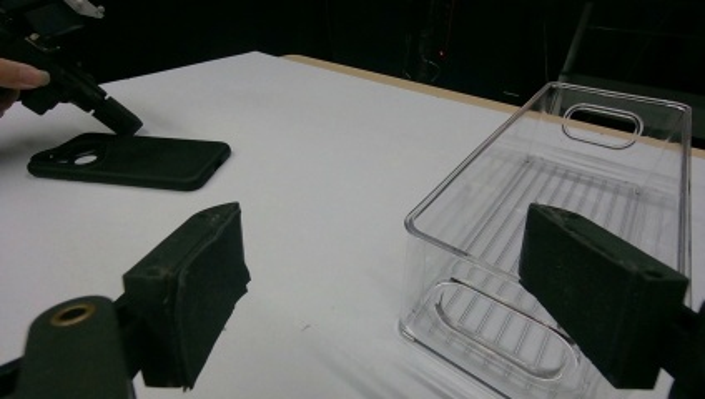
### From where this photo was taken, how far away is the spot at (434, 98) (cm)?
49.4 cm

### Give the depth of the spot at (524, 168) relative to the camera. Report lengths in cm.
33.4 cm

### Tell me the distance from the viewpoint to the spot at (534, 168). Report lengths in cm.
33.5 cm

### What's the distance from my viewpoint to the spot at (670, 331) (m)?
0.065 m

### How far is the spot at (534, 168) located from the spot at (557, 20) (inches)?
61.6 in

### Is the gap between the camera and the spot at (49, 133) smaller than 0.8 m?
yes

